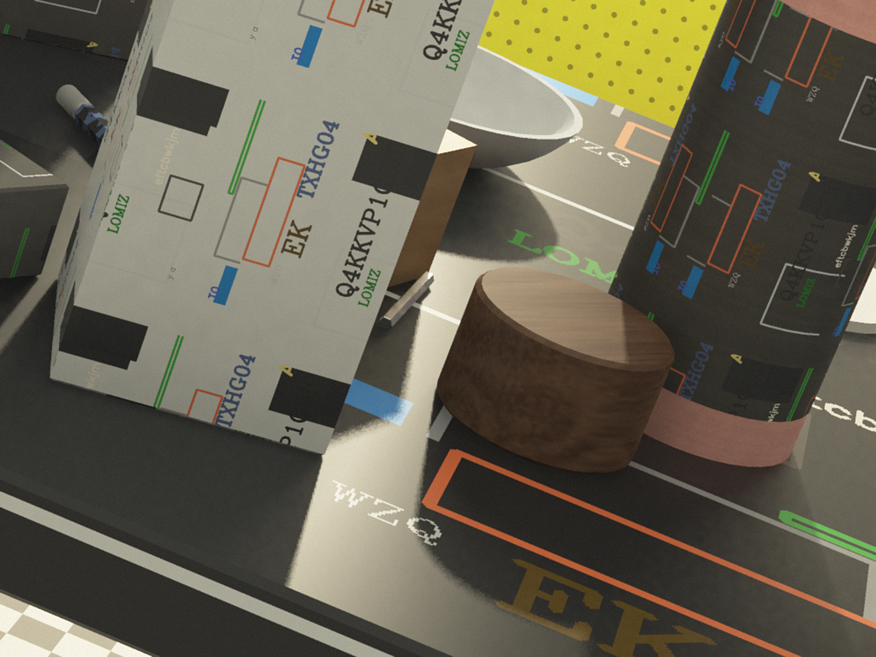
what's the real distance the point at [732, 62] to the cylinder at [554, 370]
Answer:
4.1 inches
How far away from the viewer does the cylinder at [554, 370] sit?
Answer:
29.0 inches
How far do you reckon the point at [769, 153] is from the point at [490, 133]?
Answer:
7.0 inches
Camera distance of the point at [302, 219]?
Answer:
26.7 inches
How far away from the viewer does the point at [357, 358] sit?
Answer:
27.3 inches
